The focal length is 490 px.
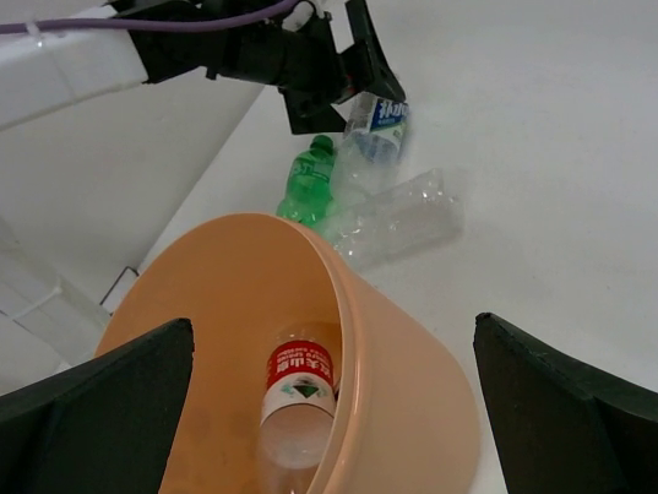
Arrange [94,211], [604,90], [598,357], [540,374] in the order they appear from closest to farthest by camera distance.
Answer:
[540,374]
[598,357]
[604,90]
[94,211]

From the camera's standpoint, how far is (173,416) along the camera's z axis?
0.430 ft

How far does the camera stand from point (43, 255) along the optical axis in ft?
2.593

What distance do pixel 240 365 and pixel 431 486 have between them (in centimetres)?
20.5

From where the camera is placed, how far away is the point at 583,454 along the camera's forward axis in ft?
0.250

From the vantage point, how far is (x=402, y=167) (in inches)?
23.59

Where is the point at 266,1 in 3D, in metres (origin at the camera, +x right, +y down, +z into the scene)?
(-0.054, -0.214, 0.431)

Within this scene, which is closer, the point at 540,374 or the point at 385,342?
the point at 540,374

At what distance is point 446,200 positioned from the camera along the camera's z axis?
538 mm

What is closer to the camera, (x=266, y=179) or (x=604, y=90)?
(x=604, y=90)

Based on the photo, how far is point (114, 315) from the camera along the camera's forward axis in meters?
0.375

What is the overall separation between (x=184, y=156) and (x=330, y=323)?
528 millimetres

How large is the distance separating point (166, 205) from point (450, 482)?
0.690 m

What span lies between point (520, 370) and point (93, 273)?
0.869 meters

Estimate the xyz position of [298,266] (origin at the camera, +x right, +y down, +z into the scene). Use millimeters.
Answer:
(-24, 16, 385)

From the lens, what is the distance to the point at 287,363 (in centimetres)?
40.8

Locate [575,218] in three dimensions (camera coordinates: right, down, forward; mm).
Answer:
(231, -27, 443)

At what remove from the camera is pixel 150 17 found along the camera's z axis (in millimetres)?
394

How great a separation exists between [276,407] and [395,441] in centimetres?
12.6

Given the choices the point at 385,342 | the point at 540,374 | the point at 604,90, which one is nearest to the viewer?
the point at 540,374

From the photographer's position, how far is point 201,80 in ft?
2.715

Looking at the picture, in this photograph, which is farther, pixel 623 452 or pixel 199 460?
pixel 199 460

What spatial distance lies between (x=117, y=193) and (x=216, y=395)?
1.671ft
